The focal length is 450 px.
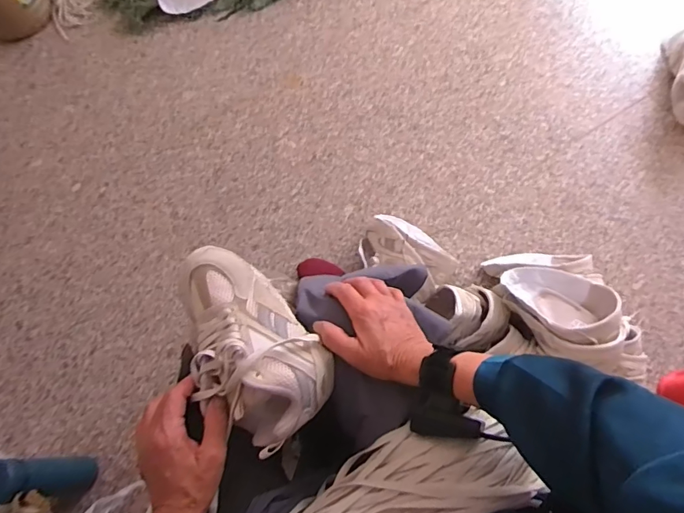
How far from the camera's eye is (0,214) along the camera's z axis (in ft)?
3.84

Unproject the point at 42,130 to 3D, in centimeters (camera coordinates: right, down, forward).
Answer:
(-72.8, -31.0, 122.1)

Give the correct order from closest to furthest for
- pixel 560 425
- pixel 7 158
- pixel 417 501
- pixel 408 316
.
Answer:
1. pixel 560 425
2. pixel 417 501
3. pixel 408 316
4. pixel 7 158

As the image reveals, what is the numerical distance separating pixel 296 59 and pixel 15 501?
1084 mm

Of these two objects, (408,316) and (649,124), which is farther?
(649,124)

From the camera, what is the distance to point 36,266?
1.16 m

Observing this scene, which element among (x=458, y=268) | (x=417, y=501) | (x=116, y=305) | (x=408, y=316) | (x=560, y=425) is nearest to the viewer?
(x=560, y=425)

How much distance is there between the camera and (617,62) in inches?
43.67

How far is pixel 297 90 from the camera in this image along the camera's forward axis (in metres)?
1.20

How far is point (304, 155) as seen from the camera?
113.5 centimetres

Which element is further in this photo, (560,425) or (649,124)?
(649,124)

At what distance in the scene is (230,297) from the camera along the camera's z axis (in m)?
0.52

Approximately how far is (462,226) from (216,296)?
2.159 ft

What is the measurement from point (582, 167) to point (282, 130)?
0.74 meters

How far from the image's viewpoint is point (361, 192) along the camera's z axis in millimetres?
1084

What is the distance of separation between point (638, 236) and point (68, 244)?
129.4cm

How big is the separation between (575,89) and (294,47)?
0.75 metres

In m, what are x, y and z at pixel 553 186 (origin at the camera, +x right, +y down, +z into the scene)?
(0.500, -0.164, 1.016)

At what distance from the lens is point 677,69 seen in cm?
100.7

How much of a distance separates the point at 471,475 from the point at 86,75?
1319 millimetres

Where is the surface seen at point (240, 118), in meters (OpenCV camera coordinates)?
(-0.247, -0.346, 1.181)

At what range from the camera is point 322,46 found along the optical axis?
48.84 inches
